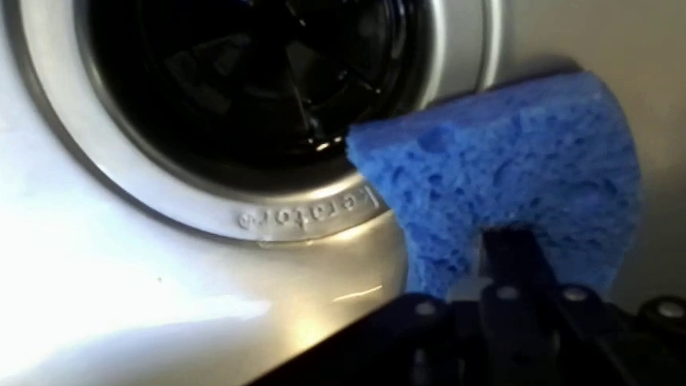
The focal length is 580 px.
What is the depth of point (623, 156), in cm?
15.2
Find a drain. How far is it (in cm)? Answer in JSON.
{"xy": [255, 13], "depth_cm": 17.5}
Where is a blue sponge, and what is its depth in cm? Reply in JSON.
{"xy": [513, 158], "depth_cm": 15.0}
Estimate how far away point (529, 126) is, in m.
0.15
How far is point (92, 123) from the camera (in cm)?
15.3
